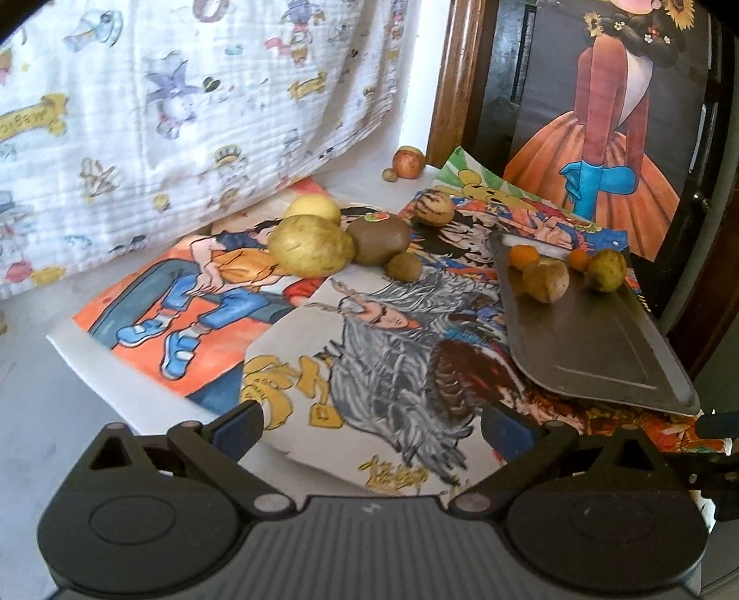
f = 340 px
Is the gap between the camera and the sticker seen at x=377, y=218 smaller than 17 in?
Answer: Yes
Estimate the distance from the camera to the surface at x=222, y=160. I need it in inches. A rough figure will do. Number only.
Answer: 11
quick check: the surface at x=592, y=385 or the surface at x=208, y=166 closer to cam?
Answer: surface at x=592, y=385
